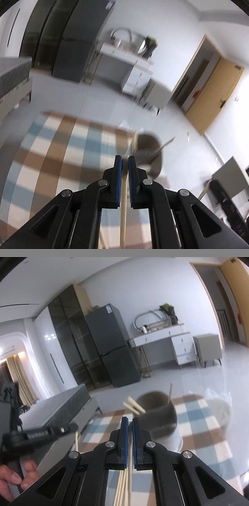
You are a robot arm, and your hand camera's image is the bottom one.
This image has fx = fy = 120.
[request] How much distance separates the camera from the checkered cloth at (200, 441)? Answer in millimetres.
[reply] 274
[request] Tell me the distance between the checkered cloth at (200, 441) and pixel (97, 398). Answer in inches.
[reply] 73.8
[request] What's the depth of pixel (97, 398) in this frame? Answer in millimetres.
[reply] 2006
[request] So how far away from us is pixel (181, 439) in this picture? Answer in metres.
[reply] 0.300
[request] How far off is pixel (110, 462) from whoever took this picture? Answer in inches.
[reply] 2.5
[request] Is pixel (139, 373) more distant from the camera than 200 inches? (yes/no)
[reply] no
